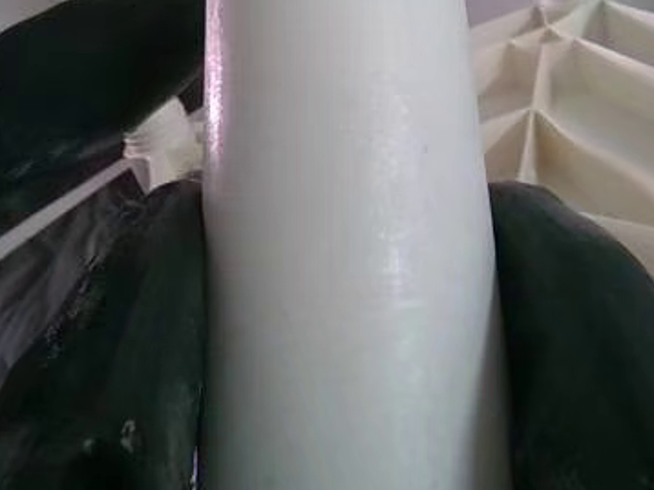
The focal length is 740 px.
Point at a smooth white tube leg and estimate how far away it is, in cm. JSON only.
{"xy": [357, 468], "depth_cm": 6.7}
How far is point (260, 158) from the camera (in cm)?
7.7
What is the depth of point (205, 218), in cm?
8.3
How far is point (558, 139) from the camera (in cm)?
38.5
